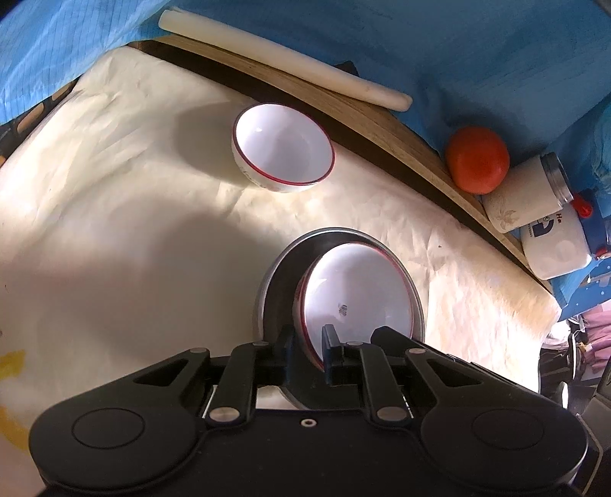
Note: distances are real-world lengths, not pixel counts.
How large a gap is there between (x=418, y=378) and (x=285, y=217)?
18.0 cm

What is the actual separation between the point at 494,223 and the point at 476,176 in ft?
0.255

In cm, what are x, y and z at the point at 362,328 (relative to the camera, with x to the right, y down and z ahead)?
(3.5, 4.3, 18.3)

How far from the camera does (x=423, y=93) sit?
0.250 metres

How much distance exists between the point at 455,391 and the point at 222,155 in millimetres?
232

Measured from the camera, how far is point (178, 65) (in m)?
0.198

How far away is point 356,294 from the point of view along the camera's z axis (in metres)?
0.184

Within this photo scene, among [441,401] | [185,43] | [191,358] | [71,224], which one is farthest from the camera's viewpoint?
[185,43]

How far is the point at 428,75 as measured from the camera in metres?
0.230

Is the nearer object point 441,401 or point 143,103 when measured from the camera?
point 441,401

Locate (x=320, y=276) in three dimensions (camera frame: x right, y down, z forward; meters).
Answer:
(0.007, 0.007, 0.164)

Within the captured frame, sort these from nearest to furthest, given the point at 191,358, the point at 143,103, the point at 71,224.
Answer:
the point at 191,358 < the point at 71,224 < the point at 143,103

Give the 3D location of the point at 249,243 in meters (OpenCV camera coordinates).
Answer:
(-0.045, -0.016, 0.212)

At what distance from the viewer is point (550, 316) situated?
37.2 centimetres

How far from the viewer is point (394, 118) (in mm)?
249

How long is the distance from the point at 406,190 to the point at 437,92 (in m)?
0.120

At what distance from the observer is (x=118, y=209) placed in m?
0.168

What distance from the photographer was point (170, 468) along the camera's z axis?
0.039 m

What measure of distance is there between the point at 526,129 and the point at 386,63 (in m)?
0.162

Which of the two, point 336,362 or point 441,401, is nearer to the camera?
point 441,401

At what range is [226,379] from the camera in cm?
7.6

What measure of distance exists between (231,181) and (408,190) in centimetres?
19.8

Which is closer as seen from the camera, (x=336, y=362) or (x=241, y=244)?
(x=336, y=362)
